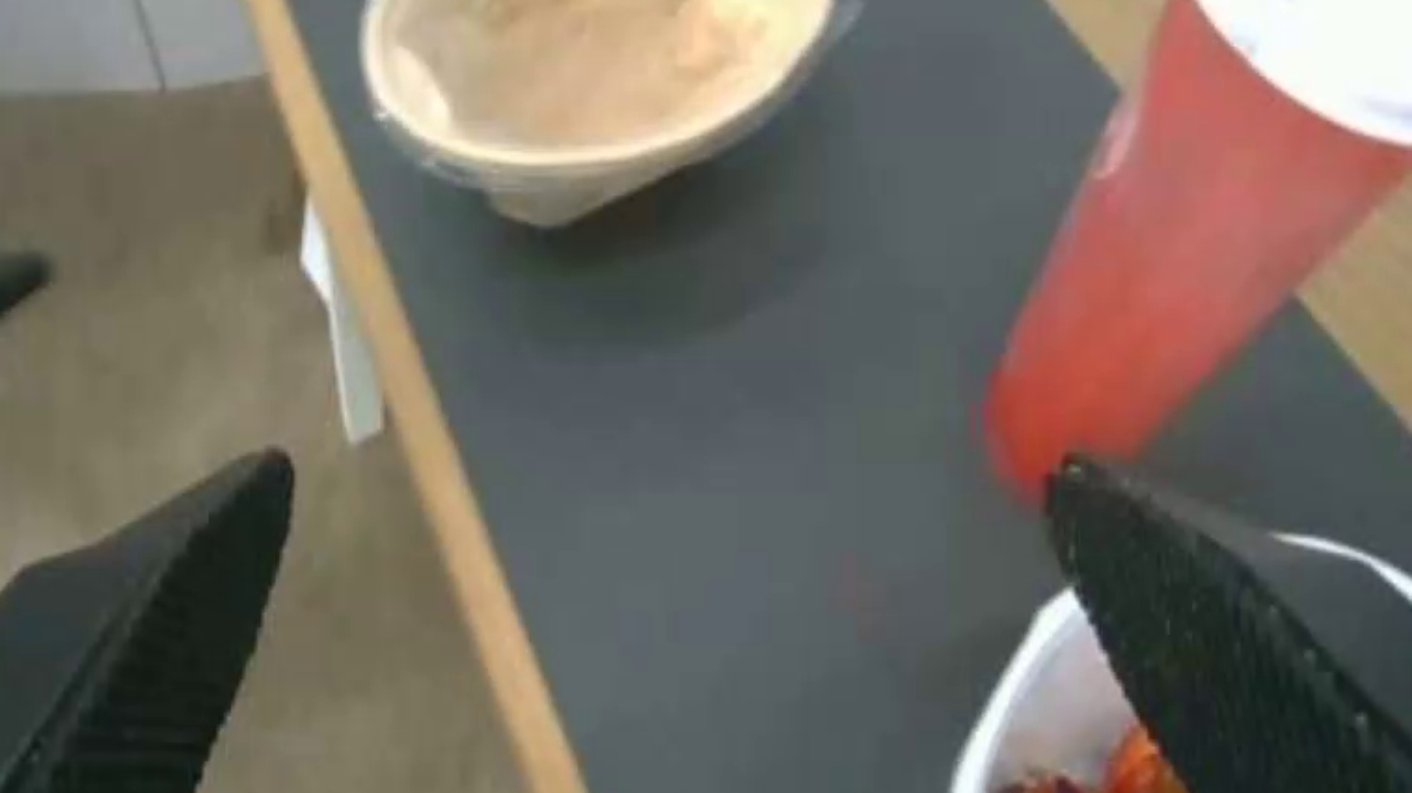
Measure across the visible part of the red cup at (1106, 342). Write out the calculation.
Actual span ≈ 16.4 cm
Endpoints: (1010, 479), (1283, 93)
Span in the image = √((1283 − 1010)² + (479 − 93)²) = 473 px
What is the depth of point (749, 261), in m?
0.425
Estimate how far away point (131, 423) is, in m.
1.244
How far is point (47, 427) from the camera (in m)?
1.231
